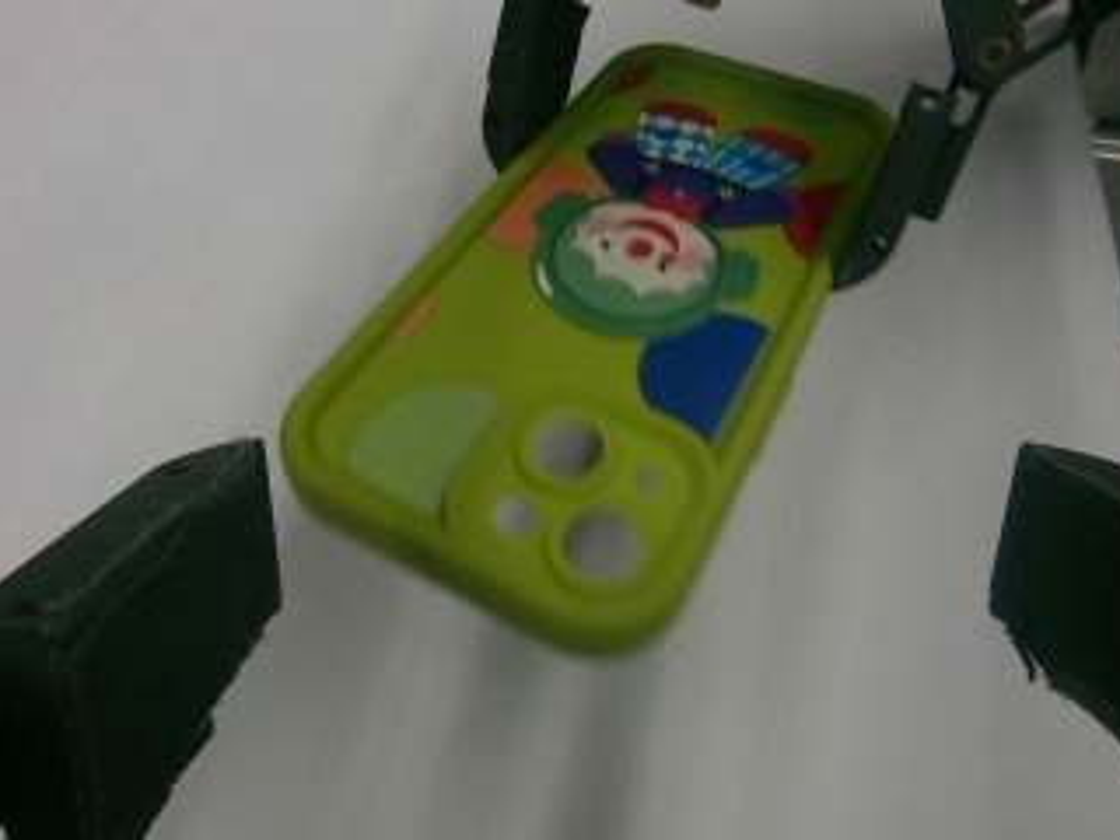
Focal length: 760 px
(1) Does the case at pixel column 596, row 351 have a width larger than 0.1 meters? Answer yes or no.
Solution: no
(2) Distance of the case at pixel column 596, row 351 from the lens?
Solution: 142 millimeters
